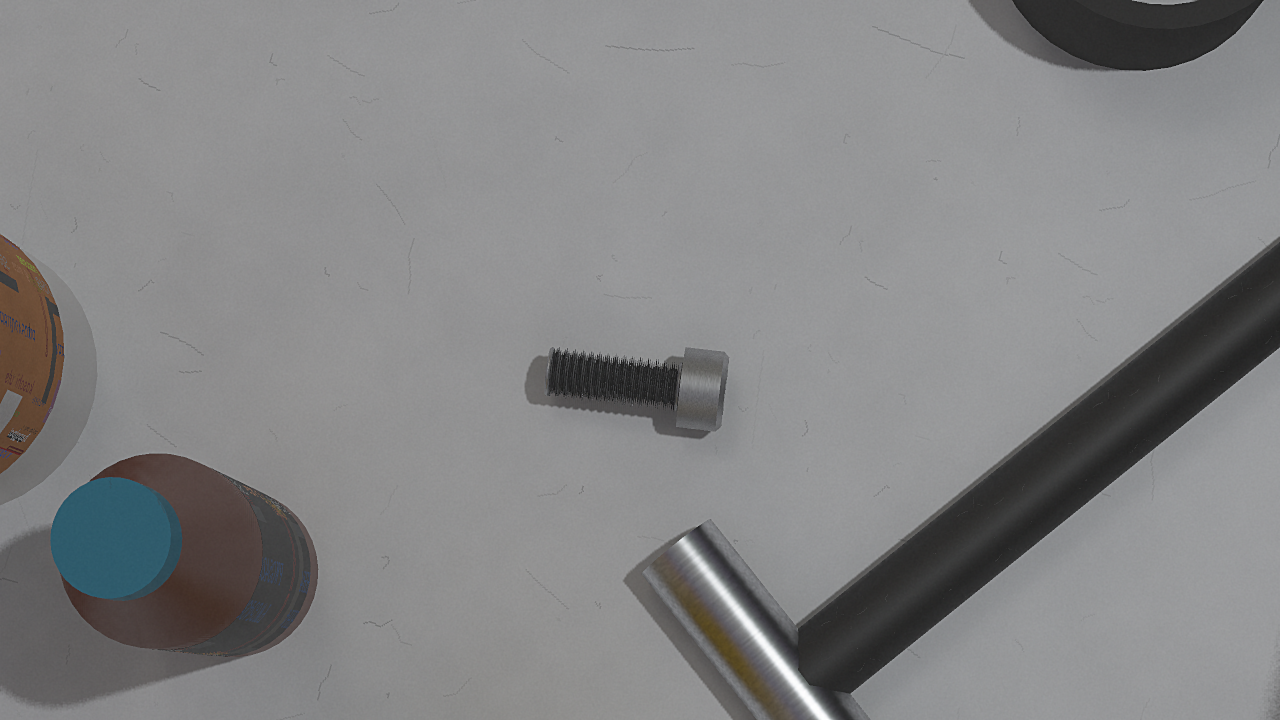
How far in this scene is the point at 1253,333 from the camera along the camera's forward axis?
734 millimetres

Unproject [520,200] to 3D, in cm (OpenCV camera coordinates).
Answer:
(-3.8, -5.1, 77.1)

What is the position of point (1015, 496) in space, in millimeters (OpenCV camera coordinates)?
(113, 41, 728)

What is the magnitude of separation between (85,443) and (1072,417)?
12.08 inches

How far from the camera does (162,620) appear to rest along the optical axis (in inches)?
24.83

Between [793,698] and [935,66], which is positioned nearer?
[793,698]

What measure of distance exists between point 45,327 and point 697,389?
0.635 feet

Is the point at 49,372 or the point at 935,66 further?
the point at 935,66

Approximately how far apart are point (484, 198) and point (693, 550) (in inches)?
5.28

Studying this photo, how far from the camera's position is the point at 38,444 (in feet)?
2.398

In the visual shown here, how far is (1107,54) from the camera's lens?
75.9 centimetres

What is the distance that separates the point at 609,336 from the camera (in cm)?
76.4

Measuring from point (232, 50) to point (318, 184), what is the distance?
0.053 metres

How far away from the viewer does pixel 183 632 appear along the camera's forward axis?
0.639 meters

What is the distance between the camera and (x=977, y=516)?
2.391 feet

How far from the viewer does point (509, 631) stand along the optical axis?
0.752m

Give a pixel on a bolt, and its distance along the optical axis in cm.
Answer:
[648, 383], 74.4 cm
